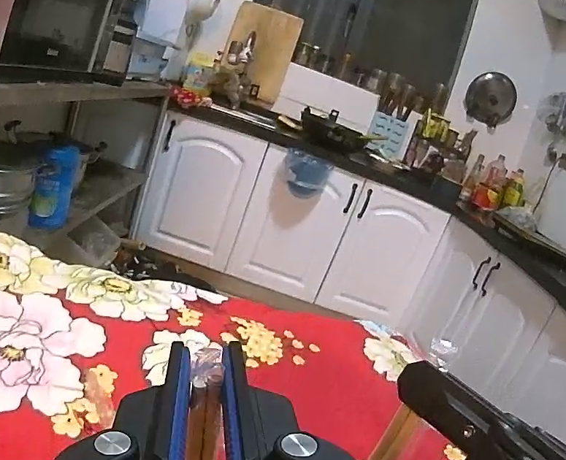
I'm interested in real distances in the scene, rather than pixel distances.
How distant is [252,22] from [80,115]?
968mm

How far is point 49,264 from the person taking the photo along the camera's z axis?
516 millimetres

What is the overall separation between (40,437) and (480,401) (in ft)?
1.060

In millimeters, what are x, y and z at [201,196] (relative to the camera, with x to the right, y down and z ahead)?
(-325, -138, 1796)

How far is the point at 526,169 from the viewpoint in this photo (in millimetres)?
2184

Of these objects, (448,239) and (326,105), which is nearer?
(448,239)

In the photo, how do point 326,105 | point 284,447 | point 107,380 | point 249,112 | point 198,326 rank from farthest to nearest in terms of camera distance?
point 326,105
point 249,112
point 198,326
point 107,380
point 284,447

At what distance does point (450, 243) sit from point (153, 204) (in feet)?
4.061

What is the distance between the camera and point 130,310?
49.0cm

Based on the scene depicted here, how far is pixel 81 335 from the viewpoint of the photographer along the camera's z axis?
416 mm

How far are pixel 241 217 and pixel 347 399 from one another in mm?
1359

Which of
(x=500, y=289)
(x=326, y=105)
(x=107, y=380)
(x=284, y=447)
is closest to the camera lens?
(x=284, y=447)

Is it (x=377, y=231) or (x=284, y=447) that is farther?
(x=377, y=231)

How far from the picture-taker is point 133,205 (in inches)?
69.23

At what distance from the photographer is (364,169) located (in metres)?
1.775

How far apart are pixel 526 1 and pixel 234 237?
2.138 metres

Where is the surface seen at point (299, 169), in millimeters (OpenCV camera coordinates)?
(67, -232, 1718)

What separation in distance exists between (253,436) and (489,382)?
1.372 metres

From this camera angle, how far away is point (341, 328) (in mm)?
662

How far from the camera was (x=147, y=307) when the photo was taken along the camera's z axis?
515mm

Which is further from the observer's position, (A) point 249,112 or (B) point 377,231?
(A) point 249,112

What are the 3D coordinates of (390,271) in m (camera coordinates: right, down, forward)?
(0.467, 0.175, 1.907)

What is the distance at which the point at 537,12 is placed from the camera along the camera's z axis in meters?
2.081
